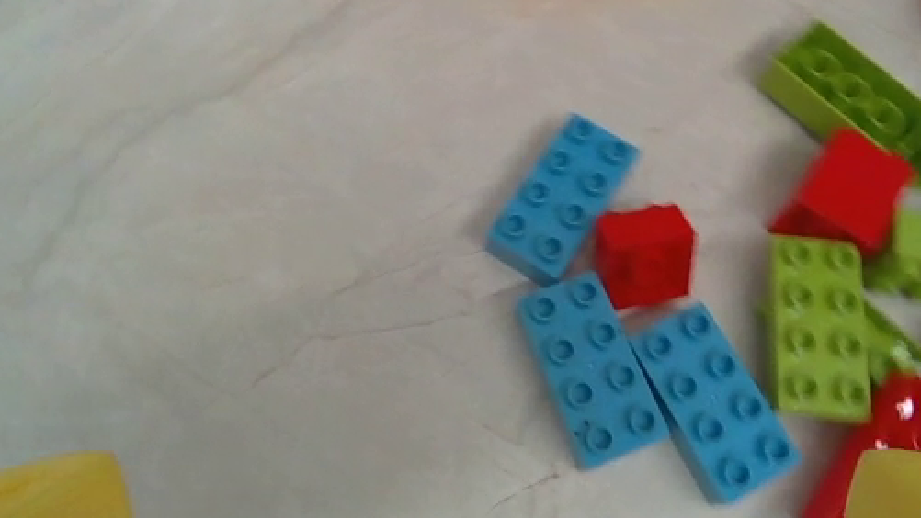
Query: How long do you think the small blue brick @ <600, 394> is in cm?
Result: 6.2 cm
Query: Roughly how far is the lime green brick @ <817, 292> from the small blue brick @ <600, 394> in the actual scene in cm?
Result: 8.7 cm
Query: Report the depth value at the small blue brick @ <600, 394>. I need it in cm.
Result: 25.0 cm
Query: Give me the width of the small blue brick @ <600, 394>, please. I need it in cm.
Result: 3.2 cm
